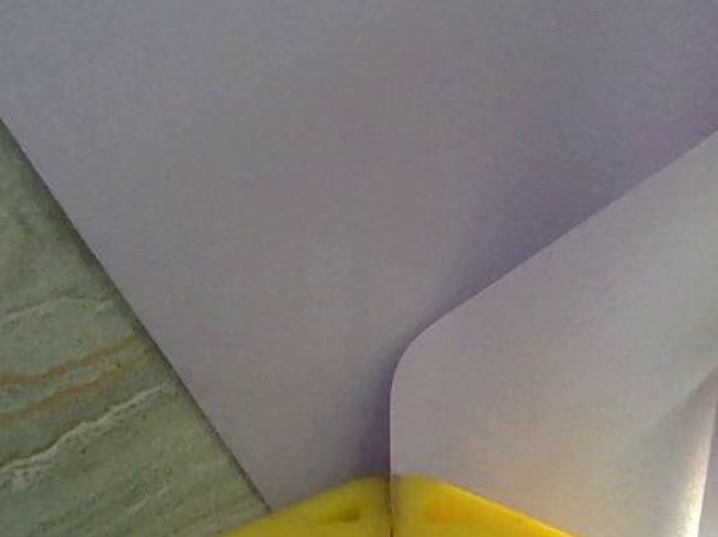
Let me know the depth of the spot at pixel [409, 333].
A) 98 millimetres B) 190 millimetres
A
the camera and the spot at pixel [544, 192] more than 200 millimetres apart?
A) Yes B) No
B
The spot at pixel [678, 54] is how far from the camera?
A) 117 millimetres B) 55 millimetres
A
